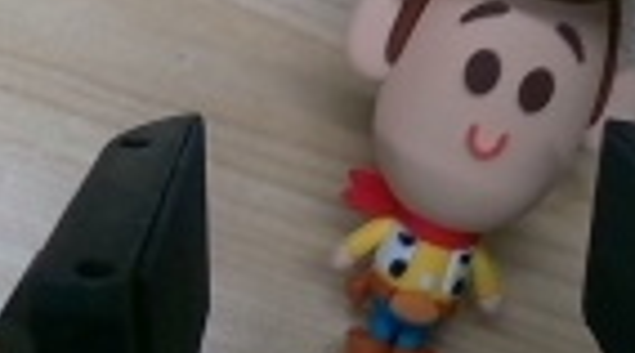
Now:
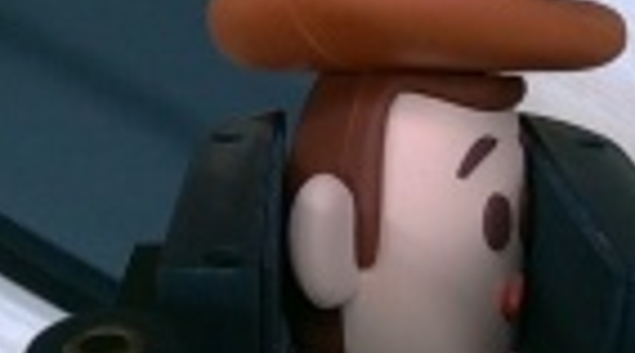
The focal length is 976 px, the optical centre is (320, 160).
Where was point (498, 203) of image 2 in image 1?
moved
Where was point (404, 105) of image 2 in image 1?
moved
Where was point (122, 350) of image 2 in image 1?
on the gripper
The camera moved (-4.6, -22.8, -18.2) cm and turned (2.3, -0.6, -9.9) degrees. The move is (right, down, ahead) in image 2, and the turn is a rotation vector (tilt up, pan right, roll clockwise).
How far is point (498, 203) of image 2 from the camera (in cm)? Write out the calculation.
In image 1: it moved, so can't triangulate
Depth by eye ~ 9.3 cm
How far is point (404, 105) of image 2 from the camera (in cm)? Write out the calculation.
In image 1: it moved, so can't triangulate
Depth by eye ~ 9.2 cm
